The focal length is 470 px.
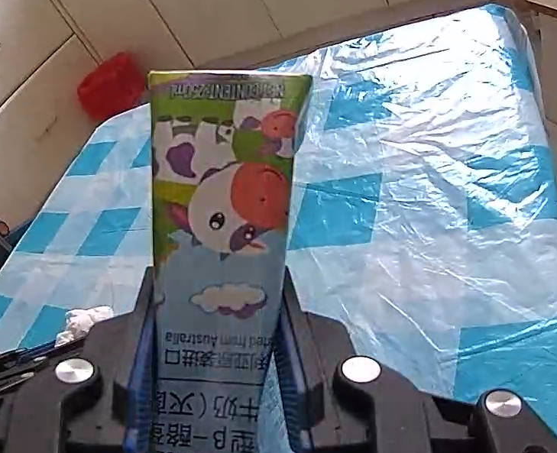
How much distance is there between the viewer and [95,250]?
39.6cm

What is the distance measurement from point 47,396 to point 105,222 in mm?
372

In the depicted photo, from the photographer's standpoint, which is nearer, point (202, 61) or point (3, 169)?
point (3, 169)

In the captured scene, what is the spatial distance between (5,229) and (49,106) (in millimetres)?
691

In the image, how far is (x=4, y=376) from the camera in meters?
0.201

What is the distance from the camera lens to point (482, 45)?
32.9 centimetres

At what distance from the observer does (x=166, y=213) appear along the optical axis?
0.100 metres

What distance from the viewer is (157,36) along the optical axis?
1527 millimetres

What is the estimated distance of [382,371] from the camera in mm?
83

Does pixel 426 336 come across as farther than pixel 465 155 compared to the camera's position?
No

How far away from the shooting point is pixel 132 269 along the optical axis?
13.82 inches

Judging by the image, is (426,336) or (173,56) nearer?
(426,336)

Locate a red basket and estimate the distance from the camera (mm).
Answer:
[111, 92], 1490 mm

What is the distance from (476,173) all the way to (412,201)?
0.137ft

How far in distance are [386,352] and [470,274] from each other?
5.5cm

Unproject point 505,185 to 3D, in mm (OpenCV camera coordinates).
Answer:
(127, -19, 240)

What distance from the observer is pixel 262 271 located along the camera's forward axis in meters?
0.100

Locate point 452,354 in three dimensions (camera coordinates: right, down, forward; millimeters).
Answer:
(78, 58, 195)

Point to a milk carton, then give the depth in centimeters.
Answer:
(222,192), 10.0 centimeters
